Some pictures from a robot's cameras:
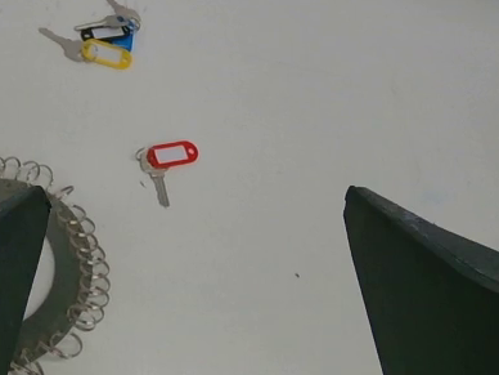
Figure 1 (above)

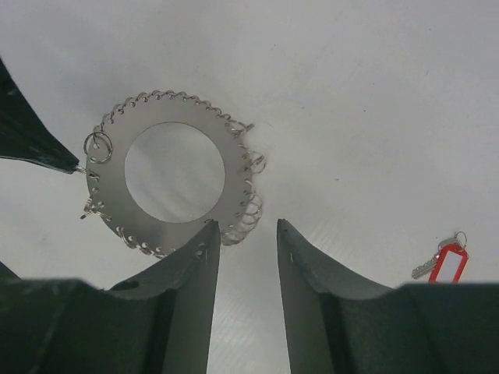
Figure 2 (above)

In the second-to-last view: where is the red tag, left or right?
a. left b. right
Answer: a. left
